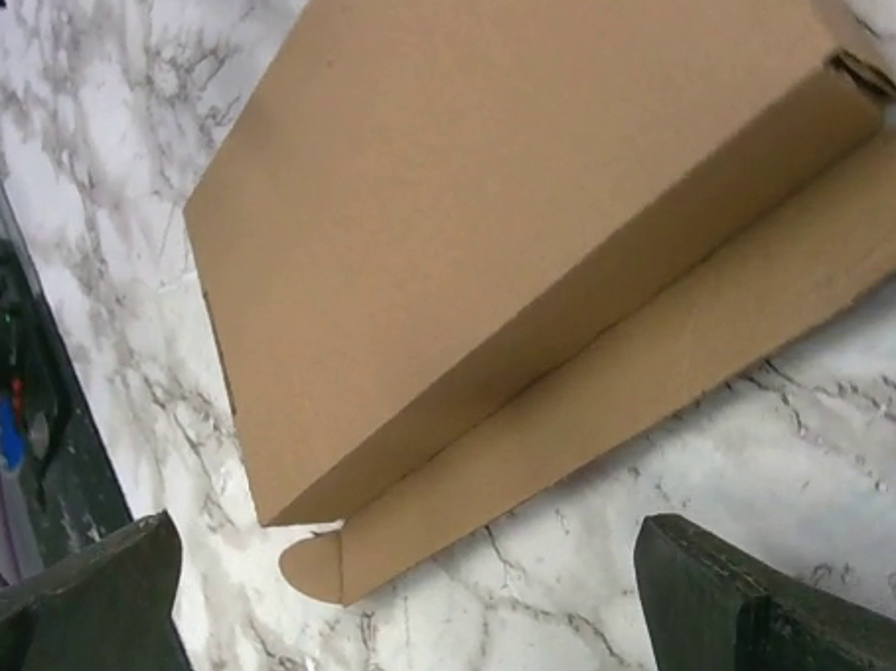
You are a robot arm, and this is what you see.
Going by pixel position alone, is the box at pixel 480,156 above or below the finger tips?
above

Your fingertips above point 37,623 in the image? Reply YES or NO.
YES

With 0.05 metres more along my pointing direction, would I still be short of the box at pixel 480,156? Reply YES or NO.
YES

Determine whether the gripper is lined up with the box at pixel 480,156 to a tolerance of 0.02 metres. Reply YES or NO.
NO

